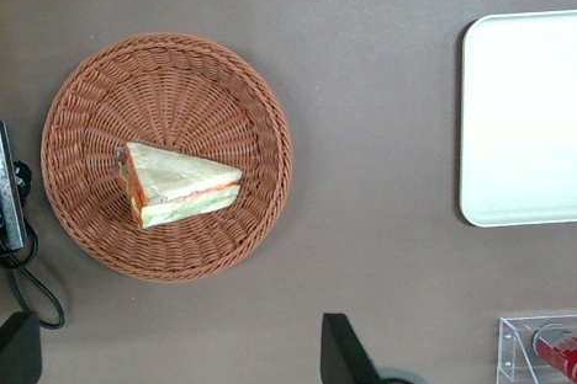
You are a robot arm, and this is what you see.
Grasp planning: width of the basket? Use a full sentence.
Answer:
The basket measures 291mm across.
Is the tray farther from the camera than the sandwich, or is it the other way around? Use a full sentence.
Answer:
Of the tray and the sandwich, the camera is farther from the tray.
